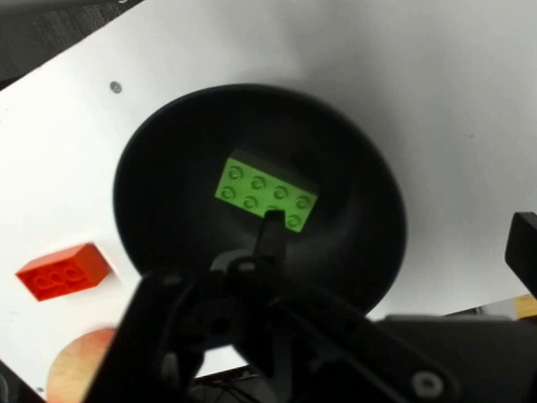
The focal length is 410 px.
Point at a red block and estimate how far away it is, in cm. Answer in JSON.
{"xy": [70, 270], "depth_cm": 33.6}
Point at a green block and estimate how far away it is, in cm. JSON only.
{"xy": [249, 189], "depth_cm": 25.3}
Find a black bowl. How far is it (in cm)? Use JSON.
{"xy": [180, 225], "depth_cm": 28.3}
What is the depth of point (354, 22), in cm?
23.9
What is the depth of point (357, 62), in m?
0.25
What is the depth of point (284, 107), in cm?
24.4
